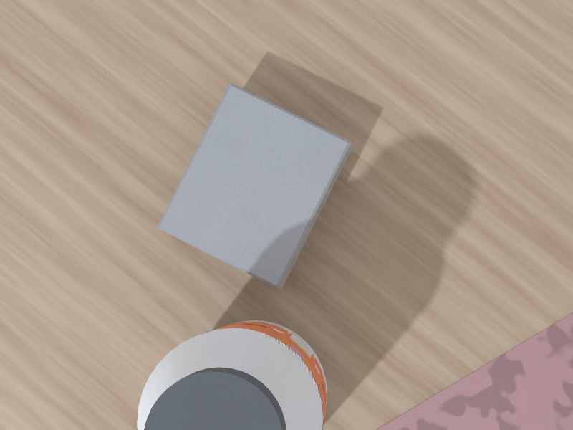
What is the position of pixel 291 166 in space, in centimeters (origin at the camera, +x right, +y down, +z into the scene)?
(0.1, -1.4, 33.1)

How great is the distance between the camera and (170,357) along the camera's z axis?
0.892 feet

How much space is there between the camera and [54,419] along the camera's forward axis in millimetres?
354

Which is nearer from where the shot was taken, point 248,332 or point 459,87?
point 248,332

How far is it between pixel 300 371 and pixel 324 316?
0.082 metres

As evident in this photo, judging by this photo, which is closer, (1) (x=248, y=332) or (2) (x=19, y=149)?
(1) (x=248, y=332)

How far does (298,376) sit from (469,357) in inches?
3.82

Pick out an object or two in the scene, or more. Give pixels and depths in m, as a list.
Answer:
- block [255, 185]: 0.331 m

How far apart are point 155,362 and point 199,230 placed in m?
0.050

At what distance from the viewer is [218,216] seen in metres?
0.331

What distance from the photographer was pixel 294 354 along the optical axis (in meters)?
0.280

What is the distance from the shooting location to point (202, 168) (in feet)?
1.091

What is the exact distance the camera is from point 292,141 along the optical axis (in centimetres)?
33.2

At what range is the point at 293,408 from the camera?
0.851 ft

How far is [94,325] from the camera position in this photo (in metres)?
0.356

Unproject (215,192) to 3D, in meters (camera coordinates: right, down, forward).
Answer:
(-0.021, -0.007, 0.332)

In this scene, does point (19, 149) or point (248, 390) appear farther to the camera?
point (19, 149)
